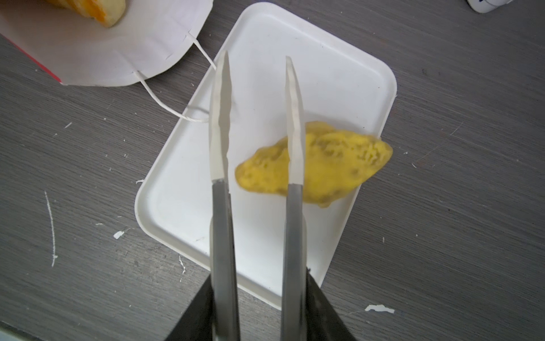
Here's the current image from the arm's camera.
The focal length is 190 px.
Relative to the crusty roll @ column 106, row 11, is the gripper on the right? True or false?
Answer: true
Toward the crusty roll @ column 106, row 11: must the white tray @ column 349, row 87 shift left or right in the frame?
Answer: left
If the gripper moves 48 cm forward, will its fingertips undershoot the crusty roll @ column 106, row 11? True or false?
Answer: false
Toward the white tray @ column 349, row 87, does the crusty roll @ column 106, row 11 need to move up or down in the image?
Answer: down
